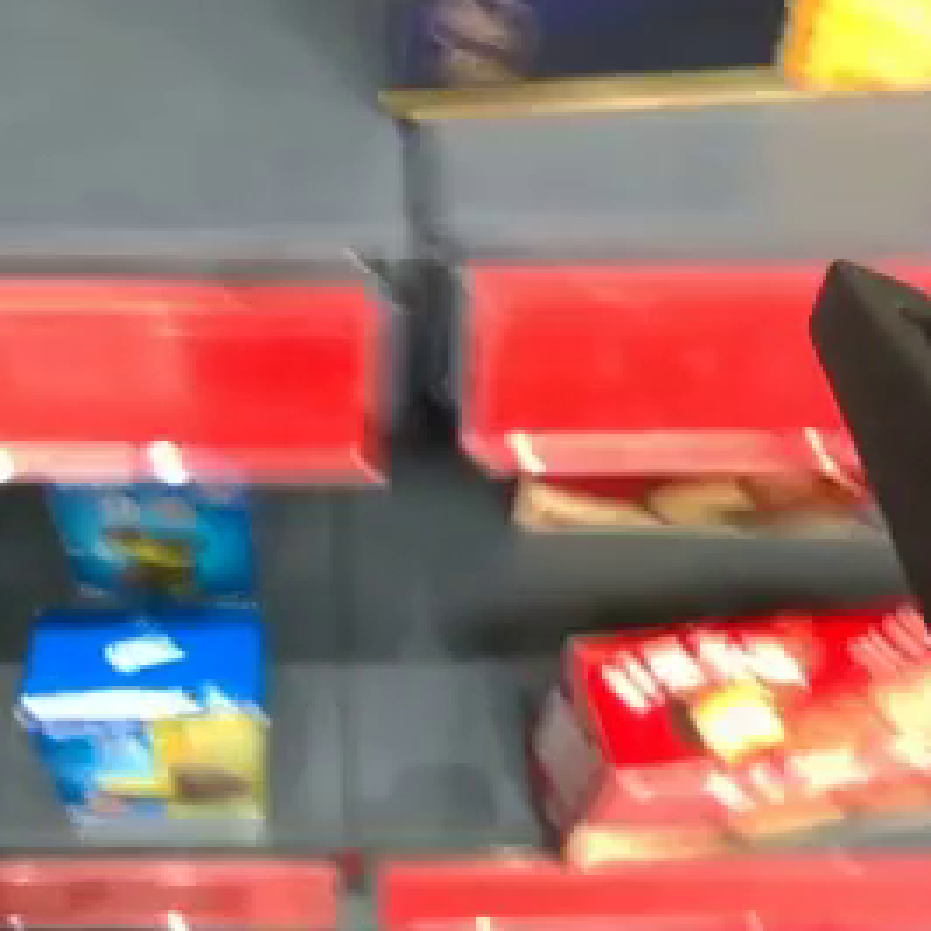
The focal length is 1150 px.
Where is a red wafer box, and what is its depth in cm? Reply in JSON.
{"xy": [733, 733], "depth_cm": 45.9}
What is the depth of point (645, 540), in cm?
62.9
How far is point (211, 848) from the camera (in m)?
0.541
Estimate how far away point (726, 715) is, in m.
0.463
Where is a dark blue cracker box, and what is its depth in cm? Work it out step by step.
Pixel: (141, 680)
Endpoints: (22, 719), (264, 719)
Size in pixels = 264 − 22 = 242 px
True size ≈ 9.7 cm
Depth = focal length × true size ÷ size in pixels = 1150 × 9.7 ÷ 242 = 46.1 cm
